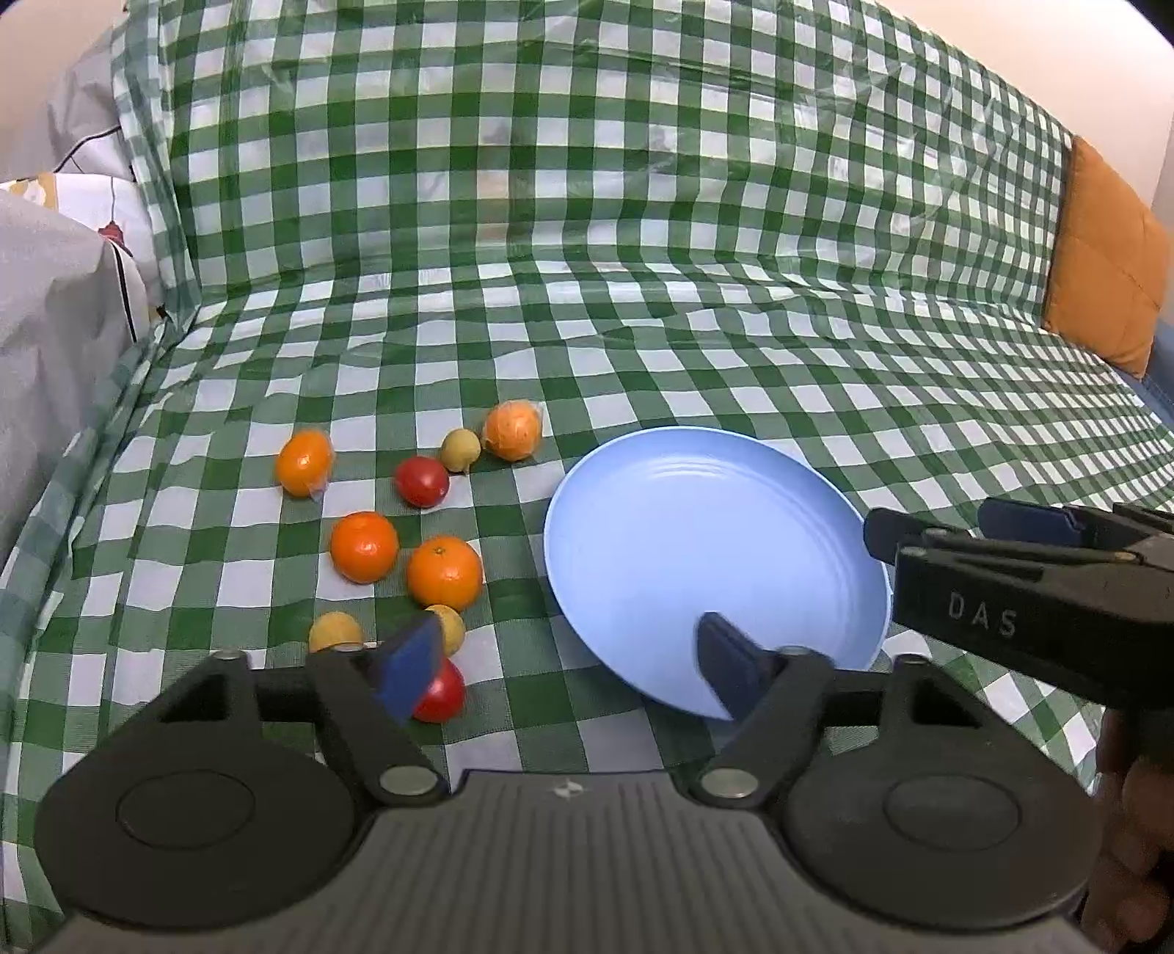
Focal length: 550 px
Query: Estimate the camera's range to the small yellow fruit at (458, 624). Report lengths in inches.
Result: Its depth is about 9.9 in.
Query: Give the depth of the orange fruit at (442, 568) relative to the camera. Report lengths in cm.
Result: Estimated at 26.3 cm.
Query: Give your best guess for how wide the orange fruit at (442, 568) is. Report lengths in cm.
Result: I'd say 3.8 cm.
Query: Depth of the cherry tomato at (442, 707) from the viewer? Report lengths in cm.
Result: 21.9 cm or so.
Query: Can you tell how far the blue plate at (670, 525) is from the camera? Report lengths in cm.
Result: Looks like 32.2 cm.
